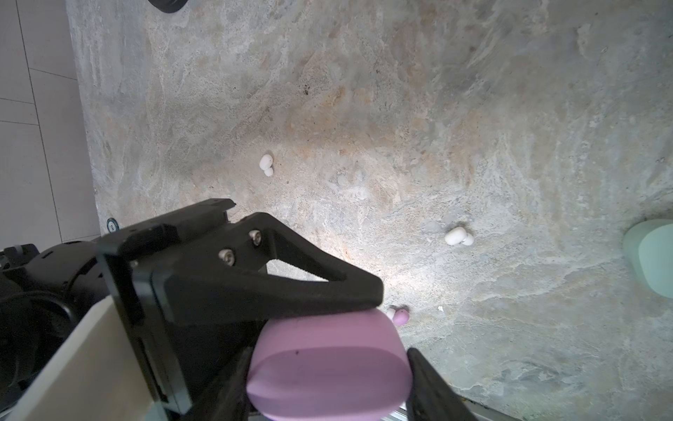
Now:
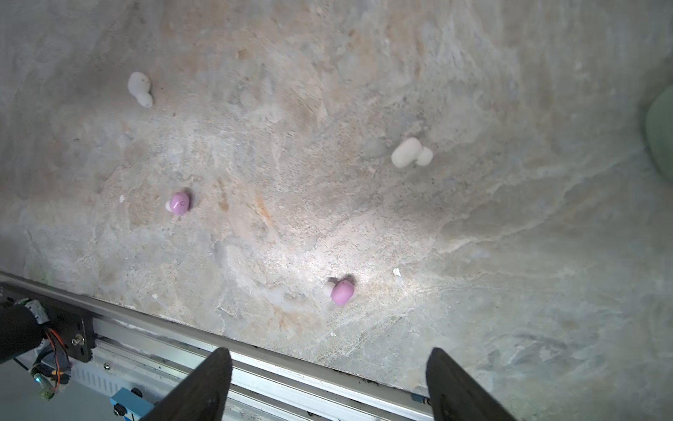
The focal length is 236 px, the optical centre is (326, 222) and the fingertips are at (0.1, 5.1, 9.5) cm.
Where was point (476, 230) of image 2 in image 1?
[500, 290]
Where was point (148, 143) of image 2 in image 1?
[266, 198]
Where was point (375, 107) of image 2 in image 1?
[435, 201]
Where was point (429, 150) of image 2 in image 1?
[472, 236]
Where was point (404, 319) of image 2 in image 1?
[443, 340]
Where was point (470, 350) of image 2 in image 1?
[489, 367]
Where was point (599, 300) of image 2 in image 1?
[584, 347]
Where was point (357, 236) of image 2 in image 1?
[414, 281]
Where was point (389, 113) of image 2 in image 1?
[445, 206]
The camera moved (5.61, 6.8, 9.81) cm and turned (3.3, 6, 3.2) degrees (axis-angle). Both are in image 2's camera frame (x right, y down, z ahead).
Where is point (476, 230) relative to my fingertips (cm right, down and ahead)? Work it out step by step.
Match in image 1: (500, 290)
Lens distortion: small, but non-square pixels can throw off triangulation
Depth by eye ≈ 17.3 cm
Right of the camera = (x - centre x) × depth / focal length = (476 - 326) × 17.3 / 236 = 11.0 cm
Down from the camera = (y - centre y) × depth / focal length = (230 - 222) × 17.3 / 236 = 0.6 cm
From the fingertips = (right, down, depth) - fingertips = (11.0, 0.6, 17.3) - (0.1, 5.1, 9.5) = (10.9, -4.5, 7.8) cm
Between the fingers? no
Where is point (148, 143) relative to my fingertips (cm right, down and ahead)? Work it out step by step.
Match in image 1: (266, 198)
Lens distortion: small
Without the rotation = (266, 198) rotated by (-3.3, -6, -3.2) degrees = (238, 215)
Disparity in x = 238 - 148 = 90 px
Pixels from centre = 238 - 326 = -88 px
Depth = (focal length × move right - pixels from centre × move ahead) / disparity = (236 × 5.61 - (-88) × 9.81) / 90 = (1323.96 - (-863.28)) / 90 = 2187.24 / 90 = 24.3 cm
Right of the camera ≈ -18.3 cm
Down from the camera ≈ -7.6 cm
From the fingertips = (right, down, depth) - fingertips = (-18.3, -7.6, 24.3) - (0.1, 5.1, 9.5) = (-18.4, -12.7, 14.8) cm
Between the fingers? no
